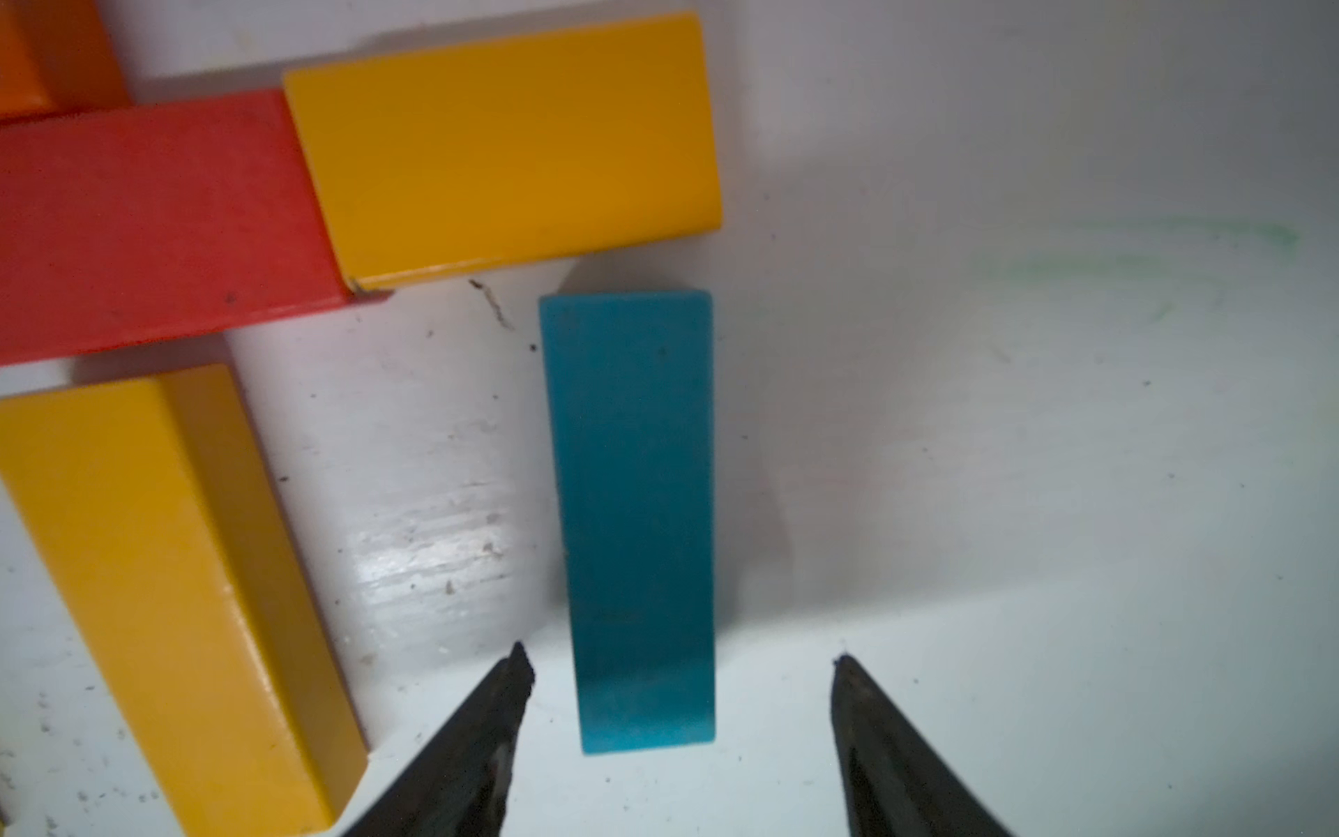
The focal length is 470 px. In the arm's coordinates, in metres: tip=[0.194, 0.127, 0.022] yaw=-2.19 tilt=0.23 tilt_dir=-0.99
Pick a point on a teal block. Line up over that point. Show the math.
Teal block: pixel (630, 506)
Spot straight below the gripper: (669, 677)
Error right in the image ≈ -0.008 m
Error up in the image ≈ 0.036 m
Image right, in the arm's axes = (cos(yaw), sin(yaw)) = (cos(-2.19), sin(-2.19)) = (-0.580, -0.814)
Image up, in the arm's axes = (-sin(yaw), cos(yaw)) = (0.814, -0.580)
Move = error right * image right + error up * image up = -0.008 * (-0.580, -0.814) + 0.036 * (0.814, -0.580) = (0.034, -0.014) m
Goal = tip + move = (0.194, 0.127) + (0.034, -0.014) = (0.228, 0.113) m
Distance to move = sqrt(0.034^2 + (-0.014)^2) = 0.037 m
Lined up before the move (within 0.02 m)? 0.037 >= 0.02, so no
